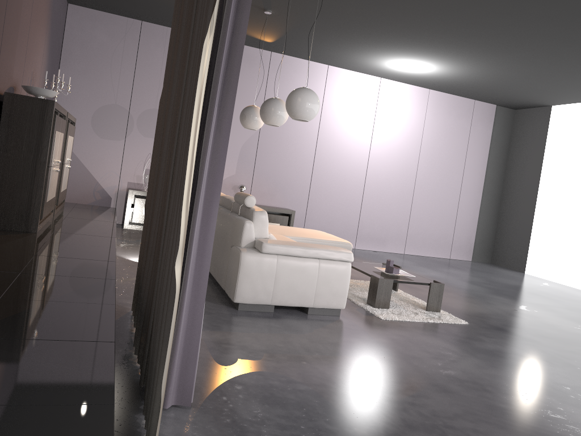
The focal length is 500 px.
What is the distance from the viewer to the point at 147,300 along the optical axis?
8.16 feet

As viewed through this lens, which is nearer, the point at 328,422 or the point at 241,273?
the point at 328,422

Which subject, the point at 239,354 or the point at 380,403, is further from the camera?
the point at 239,354

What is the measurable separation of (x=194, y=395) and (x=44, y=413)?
0.99 meters

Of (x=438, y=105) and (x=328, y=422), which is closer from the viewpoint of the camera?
(x=328, y=422)

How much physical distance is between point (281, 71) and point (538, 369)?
19.4 ft

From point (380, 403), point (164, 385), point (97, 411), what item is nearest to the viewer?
point (97, 411)

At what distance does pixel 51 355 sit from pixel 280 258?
221 centimetres

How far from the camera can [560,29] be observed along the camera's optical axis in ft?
17.2

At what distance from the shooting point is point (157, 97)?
7.49 metres

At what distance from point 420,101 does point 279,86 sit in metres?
2.65

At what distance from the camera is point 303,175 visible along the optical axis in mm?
8344

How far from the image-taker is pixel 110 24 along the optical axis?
7210 millimetres

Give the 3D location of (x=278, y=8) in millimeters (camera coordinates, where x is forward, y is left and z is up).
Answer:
(5909, 137, 2173)

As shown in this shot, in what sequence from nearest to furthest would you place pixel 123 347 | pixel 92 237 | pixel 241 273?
pixel 123 347 → pixel 241 273 → pixel 92 237

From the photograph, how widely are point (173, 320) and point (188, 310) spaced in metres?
0.50

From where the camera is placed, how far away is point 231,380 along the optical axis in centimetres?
250

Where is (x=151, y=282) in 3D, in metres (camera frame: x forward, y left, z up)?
(2.47, 0.69, -0.44)

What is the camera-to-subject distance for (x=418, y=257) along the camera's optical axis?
29.3 feet

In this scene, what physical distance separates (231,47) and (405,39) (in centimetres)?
483

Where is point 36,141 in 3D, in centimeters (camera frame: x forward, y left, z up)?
(400, 202, 41)

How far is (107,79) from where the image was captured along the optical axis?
23.8 ft

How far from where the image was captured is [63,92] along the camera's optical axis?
7073 millimetres
